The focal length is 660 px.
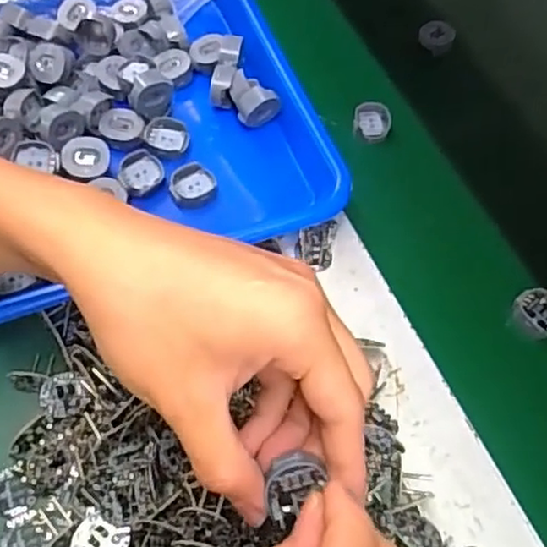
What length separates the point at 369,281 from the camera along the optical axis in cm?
39.9

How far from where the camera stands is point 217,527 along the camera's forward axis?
0.966 ft

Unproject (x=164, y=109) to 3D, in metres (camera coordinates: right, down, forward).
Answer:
(-0.072, -0.109, 0.429)

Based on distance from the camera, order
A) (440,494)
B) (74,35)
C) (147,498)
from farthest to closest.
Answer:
1. (74,35)
2. (440,494)
3. (147,498)

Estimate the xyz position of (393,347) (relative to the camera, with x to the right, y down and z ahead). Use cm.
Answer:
(6.9, 4.2, 38.0)

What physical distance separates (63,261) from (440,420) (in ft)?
0.736

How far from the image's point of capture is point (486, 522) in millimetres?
337

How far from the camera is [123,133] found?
0.422 meters

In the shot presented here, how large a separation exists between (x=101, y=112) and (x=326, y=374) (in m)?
0.272

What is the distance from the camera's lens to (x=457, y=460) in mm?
352

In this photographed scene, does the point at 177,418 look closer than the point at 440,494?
Yes

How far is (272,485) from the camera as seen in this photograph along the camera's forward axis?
24.7 cm

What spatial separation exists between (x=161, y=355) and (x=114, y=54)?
291mm

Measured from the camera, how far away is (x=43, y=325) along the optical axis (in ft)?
1.211

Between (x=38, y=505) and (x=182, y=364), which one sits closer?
(x=182, y=364)

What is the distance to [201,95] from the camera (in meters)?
0.463

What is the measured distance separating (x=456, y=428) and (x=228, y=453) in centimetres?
17.2

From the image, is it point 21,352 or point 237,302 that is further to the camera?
point 21,352

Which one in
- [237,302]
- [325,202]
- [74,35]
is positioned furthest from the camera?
[74,35]

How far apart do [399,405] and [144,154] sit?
21.7 cm

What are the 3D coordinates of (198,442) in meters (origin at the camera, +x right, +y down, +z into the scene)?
(-0.026, 0.058, 0.234)

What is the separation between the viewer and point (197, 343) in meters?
0.225

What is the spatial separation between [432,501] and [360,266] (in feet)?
0.449
